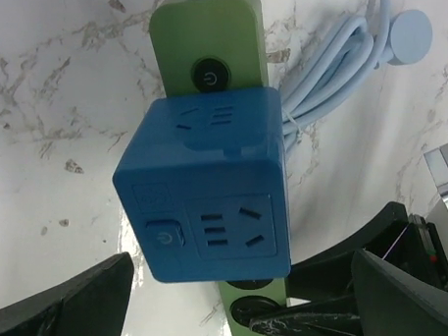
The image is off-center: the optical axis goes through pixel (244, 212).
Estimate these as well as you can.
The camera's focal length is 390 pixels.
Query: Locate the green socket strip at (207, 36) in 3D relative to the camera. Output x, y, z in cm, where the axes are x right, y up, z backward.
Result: (-1.5, 7.0, -15.3)
